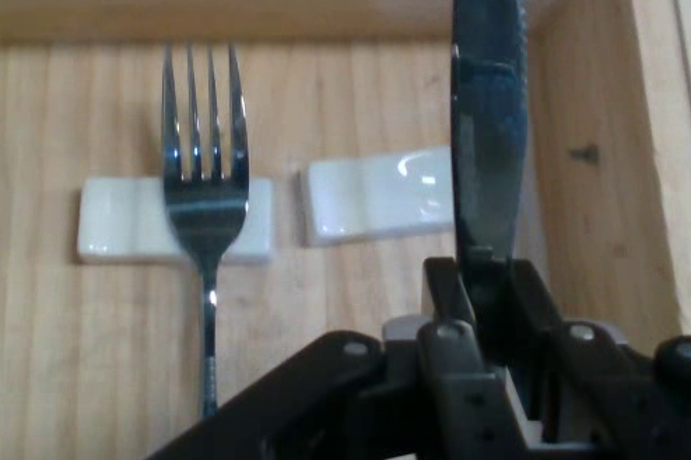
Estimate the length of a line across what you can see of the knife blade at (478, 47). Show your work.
Real size ~ 1.5 cm
Edge pixels: (452, 47), (525, 47)
Apparent size = 525 - 452 = 73 px
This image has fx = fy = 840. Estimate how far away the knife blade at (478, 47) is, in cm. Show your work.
Distance = focal length * real size / apparent size = 840 * 1.5 / 73 = 17.3 cm
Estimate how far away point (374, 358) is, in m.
0.134
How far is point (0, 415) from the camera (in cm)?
32.5
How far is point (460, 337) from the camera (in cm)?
13.8
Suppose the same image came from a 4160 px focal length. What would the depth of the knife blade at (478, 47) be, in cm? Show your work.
Distance = focal length * real size / apparent size = 4160 * 1.5 / 73 = 85.5 cm
